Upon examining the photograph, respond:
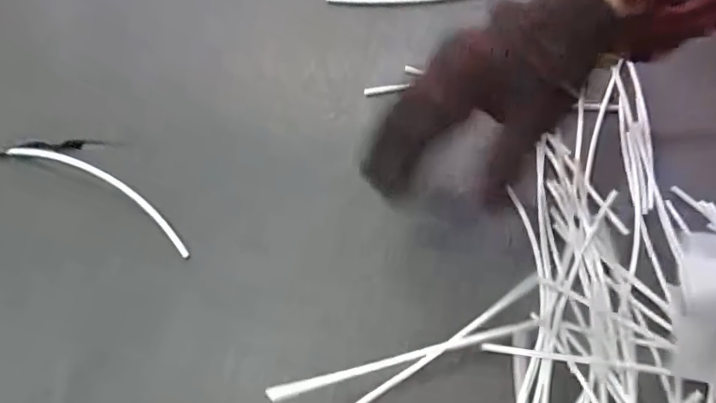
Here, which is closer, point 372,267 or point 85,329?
point 372,267

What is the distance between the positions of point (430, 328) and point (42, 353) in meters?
0.311

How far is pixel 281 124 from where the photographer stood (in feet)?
1.509

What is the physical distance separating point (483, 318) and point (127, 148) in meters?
0.322

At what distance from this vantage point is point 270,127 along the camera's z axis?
45.7cm

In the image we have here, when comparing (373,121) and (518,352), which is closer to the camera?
(518,352)

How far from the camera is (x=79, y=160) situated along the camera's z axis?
1.439 feet

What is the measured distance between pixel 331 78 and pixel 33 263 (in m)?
0.289

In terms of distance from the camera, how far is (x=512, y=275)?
0.369 meters

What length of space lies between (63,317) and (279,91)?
26.0 cm

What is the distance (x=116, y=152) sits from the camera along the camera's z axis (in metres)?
0.450

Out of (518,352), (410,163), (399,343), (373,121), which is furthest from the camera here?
(373,121)

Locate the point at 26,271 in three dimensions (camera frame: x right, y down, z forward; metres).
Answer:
(-0.267, 0.059, 0.456)

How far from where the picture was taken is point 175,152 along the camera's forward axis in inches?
17.96

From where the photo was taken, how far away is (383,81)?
17.35 inches

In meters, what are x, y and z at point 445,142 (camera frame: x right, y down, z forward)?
(0.052, -0.034, 0.293)

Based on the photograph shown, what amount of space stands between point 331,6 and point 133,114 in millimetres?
198

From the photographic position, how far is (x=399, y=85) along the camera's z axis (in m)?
0.438

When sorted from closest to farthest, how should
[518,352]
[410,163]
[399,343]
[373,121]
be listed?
[410,163] < [518,352] < [399,343] < [373,121]

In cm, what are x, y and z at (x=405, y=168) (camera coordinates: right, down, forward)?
(3.0, -1.9, 30.5)

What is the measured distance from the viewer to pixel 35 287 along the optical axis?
0.455m

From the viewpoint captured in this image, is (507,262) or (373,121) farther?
(373,121)

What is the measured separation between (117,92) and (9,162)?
0.326 feet
